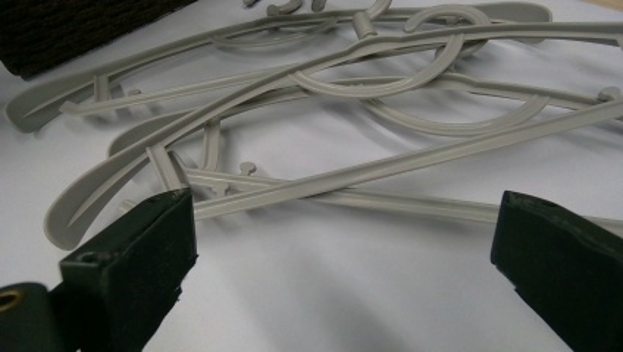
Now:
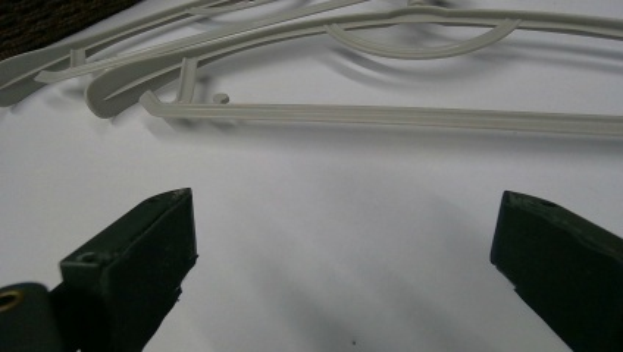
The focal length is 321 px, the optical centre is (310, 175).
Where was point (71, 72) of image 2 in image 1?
[95, 107]
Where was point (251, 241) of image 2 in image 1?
[260, 318]
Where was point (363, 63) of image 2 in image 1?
[384, 123]
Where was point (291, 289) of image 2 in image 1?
out of view
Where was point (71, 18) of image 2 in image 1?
[96, 33]
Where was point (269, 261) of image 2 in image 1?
[276, 344]
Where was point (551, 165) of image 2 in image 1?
hidden
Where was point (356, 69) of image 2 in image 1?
[376, 129]
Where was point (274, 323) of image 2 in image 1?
out of view
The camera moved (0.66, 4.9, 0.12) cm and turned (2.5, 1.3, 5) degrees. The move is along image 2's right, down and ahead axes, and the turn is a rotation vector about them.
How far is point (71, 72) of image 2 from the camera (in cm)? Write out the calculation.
Match in image 1: (95, 107)
Lens distortion: small
Corrected for the turn = (95, 107) rotated by (-2.5, -1.3, -5) degrees = (81, 140)
Shift in y = 140 - 72 = 68 px
Pixels from centre = 140 - 175 = -35 px
Depth = (focal length * move down - pixels from centre * move ahead) / shift = (321 * 4.9 - (-35) * 0.12) / 68 = (1572.9 - (-4.2)) / 68 = 1577.1 / 68 = 23.2 cm
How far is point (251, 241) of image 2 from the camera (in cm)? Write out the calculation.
Match in image 1: (260, 318)
Lens distortion: small
Corrected for the turn = (260, 318) rotated by (-2.5, -1.3, -5) degrees = (265, 340)
Shift in y = 340 - 241 = 99 px
Pixels from centre = 340 - 175 = 165 px
Depth = (focal length * move down - pixels from centre * move ahead) / shift = (321 * 4.9 - 165 * 0.12) / 99 = (1572.9 - 19.8) / 99 = 1553.1 / 99 = 15.7 cm
